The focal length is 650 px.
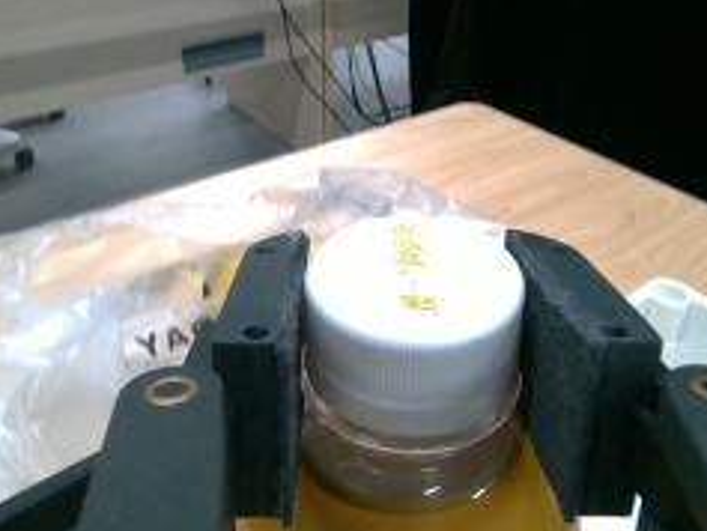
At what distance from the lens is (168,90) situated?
2.299 metres

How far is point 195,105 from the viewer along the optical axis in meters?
2.195

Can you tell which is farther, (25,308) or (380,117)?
(380,117)

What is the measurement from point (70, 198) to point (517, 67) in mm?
1210

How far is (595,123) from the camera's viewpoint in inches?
60.64

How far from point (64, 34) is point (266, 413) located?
1.443m

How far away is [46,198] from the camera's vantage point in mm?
1697

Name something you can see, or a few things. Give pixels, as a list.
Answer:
- white cap [416, 296]

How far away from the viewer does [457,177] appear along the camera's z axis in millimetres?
560

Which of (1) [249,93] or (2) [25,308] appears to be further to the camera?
(1) [249,93]

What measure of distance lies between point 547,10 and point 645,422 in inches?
65.68

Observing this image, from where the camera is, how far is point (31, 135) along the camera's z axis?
1.981 meters

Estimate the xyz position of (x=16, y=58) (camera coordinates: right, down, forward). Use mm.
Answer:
(-677, -416, 1266)

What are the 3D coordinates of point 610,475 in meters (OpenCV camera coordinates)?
(0.029, 0.023, 0.073)

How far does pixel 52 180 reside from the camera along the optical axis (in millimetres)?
1764

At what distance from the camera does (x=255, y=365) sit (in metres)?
0.069

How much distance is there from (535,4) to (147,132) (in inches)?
47.34

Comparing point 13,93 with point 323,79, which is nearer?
point 13,93
